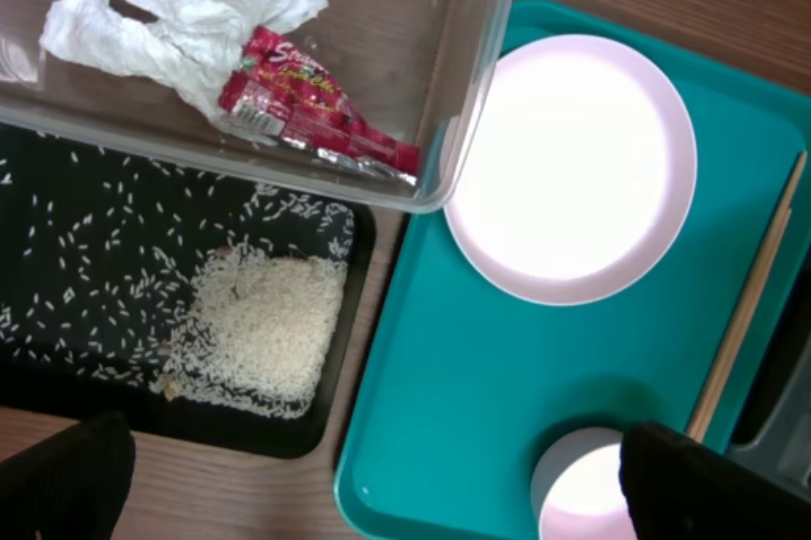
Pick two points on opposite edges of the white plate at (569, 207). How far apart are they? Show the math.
Physical size ≈ 18.6 cm
Opposite edges: (534, 301), (625, 46)
Size in the image = √((625 − 534)² + (301 − 46)²) = 271 px
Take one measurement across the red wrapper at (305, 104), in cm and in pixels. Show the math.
Physical size ≈ 12.4 cm
Opposite edges: (240, 70), (417, 162)
Size in the image = √((417 − 240)² + (162 − 70)²) = 199 px
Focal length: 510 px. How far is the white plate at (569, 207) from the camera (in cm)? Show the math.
Distance from the camera = focal length × physical size / size in the image = 510 × 18.6 / 271 = 35.0 cm
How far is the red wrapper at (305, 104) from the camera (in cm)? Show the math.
Distance from the camera = focal length × physical size / size in the image = 510 × 12.4 / 199 = 31.8 cm
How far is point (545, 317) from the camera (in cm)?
39.1
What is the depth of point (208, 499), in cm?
38.8
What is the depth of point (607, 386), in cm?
40.7
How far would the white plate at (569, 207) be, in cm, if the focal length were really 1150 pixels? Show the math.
Distance from the camera = focal length × physical size / size in the image = 1150 × 18.6 / 271 = 78.9 cm
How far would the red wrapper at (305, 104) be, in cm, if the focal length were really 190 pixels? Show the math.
Distance from the camera = focal length × physical size / size in the image = 190 × 12.4 / 199 = 11.8 cm
